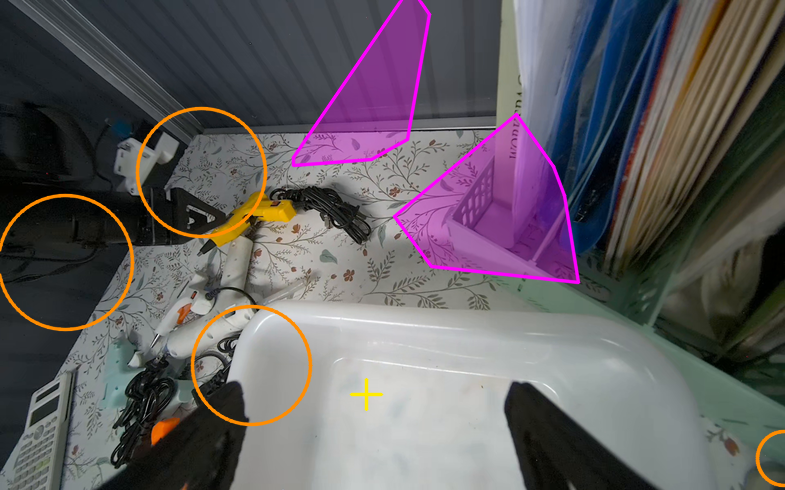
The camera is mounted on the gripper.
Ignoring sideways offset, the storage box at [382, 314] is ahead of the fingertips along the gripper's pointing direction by 4 in.
